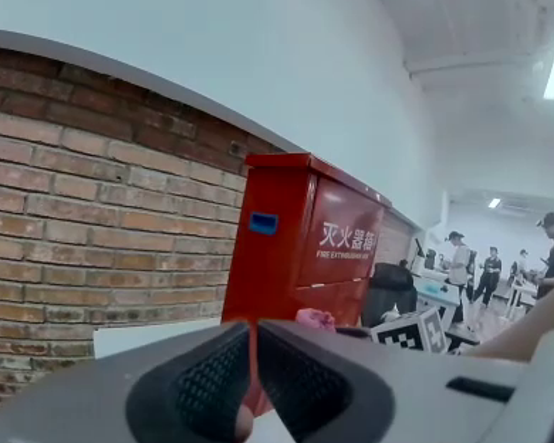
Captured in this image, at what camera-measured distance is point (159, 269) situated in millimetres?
589

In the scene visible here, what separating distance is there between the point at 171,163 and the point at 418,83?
9.416ft

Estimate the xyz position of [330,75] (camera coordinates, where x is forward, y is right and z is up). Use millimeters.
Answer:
(833, 247, 636)

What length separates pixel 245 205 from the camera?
46.5 cm

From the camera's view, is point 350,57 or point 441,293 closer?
point 350,57

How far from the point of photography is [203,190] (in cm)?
65.9

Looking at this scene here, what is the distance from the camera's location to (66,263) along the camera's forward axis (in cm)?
39.9

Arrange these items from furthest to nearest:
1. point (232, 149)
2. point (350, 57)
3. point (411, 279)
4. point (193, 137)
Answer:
point (411, 279)
point (350, 57)
point (232, 149)
point (193, 137)

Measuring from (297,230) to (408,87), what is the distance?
2302 millimetres

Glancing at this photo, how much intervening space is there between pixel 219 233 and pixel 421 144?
2.579m

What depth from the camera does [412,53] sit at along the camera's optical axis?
1643mm

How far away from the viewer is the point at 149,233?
555 mm

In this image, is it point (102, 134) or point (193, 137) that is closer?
point (102, 134)

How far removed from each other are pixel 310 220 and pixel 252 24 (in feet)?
2.122

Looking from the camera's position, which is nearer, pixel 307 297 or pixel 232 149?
pixel 307 297

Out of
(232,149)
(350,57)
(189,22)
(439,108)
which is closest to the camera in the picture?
(189,22)

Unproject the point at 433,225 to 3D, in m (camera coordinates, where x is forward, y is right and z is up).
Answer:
(3.356, 2.719, -0.071)

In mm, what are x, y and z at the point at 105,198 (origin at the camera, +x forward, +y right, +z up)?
(457, -444, 60)

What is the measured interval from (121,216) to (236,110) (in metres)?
0.432

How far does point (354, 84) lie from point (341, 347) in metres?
1.249

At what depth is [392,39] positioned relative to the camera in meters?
1.442

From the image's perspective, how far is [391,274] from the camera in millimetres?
1419

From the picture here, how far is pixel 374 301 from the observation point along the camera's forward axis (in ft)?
4.438
